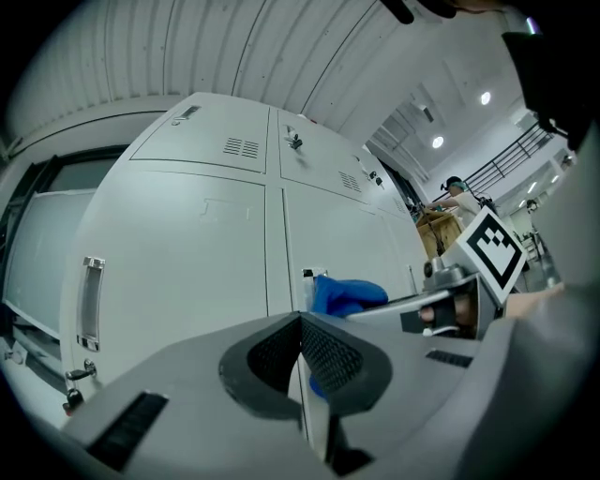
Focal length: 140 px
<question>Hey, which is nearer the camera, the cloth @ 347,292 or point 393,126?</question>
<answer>cloth @ 347,292</answer>
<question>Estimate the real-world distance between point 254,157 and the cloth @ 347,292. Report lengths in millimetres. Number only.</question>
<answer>286</answer>
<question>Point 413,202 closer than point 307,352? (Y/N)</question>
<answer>N</answer>
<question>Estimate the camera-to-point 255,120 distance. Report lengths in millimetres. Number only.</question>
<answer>324</answer>
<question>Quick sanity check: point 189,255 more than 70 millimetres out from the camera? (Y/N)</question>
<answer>Y</answer>
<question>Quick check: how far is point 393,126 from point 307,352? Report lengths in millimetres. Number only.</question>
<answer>5514</answer>
